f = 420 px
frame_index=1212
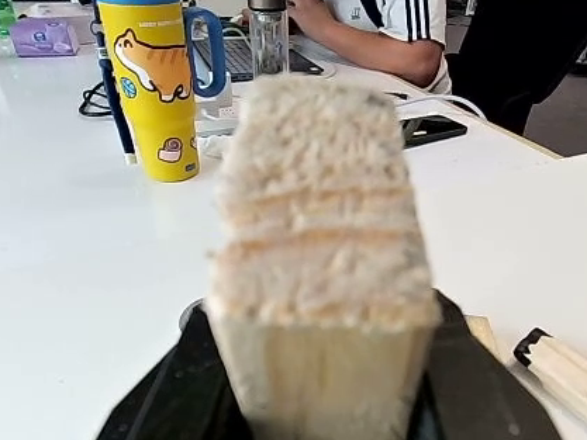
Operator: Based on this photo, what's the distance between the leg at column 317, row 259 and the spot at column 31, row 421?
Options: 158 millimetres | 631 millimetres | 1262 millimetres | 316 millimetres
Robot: 316 millimetres
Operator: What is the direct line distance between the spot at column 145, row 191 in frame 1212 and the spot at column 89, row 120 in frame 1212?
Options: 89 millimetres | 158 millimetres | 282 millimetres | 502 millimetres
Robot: 282 millimetres
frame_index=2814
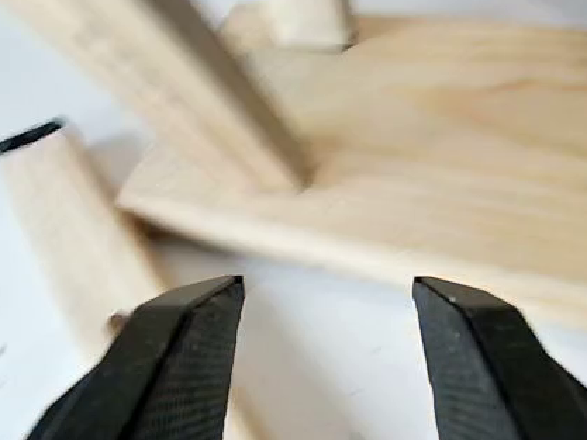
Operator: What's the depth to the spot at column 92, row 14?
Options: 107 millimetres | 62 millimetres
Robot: 107 millimetres
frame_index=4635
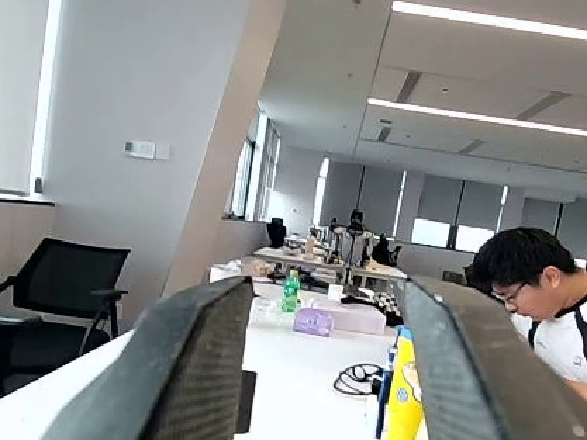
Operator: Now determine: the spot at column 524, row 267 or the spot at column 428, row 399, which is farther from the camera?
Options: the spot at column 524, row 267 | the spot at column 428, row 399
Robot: the spot at column 524, row 267
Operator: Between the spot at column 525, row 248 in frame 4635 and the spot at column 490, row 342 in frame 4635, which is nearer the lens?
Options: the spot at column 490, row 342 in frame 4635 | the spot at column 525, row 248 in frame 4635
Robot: the spot at column 490, row 342 in frame 4635
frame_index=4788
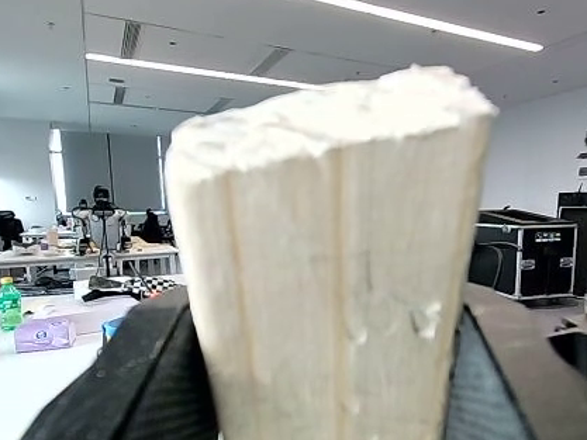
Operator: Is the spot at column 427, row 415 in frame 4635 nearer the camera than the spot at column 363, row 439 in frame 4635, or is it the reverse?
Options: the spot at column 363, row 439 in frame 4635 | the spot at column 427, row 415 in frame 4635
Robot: the spot at column 427, row 415 in frame 4635
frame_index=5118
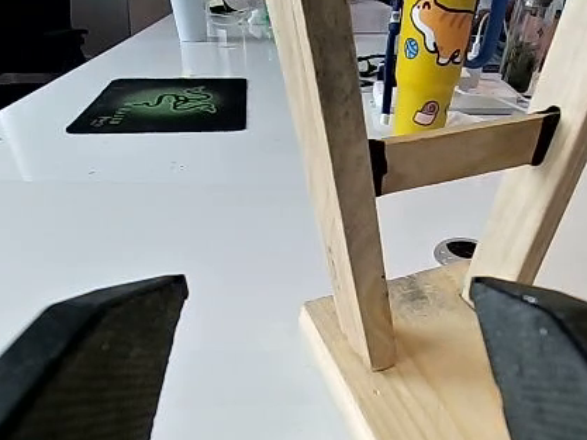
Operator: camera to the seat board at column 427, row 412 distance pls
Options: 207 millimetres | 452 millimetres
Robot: 207 millimetres
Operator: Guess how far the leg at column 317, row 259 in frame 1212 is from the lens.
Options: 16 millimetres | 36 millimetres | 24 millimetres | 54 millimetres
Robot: 54 millimetres
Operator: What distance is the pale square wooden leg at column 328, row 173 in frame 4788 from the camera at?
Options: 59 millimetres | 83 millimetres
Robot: 59 millimetres
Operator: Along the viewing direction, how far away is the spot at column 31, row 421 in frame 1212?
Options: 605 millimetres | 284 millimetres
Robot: 284 millimetres
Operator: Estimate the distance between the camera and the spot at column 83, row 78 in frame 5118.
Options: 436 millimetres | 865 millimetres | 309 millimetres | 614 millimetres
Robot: 865 millimetres
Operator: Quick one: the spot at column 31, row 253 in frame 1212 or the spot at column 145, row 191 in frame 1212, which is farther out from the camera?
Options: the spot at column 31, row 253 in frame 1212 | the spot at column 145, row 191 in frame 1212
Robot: the spot at column 145, row 191 in frame 1212
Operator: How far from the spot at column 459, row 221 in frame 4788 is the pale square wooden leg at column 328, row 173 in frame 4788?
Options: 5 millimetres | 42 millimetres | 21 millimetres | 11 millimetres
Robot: 21 millimetres
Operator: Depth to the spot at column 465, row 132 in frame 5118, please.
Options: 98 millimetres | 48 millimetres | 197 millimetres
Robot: 197 millimetres
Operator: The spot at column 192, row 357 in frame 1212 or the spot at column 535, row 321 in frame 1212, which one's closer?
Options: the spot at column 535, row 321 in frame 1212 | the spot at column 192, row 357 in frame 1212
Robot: the spot at column 192, row 357 in frame 1212
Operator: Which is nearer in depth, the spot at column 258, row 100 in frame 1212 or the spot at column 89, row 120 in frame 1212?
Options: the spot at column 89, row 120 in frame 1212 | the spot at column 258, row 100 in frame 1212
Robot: the spot at column 258, row 100 in frame 1212
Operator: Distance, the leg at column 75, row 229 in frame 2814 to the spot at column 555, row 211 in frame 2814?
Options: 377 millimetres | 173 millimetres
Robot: 173 millimetres
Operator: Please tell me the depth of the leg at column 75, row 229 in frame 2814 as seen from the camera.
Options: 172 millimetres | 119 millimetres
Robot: 172 millimetres
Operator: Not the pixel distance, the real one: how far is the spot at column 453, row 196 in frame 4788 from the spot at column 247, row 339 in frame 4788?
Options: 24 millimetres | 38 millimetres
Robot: 38 millimetres
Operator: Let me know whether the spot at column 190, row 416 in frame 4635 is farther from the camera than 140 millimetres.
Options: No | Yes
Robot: No
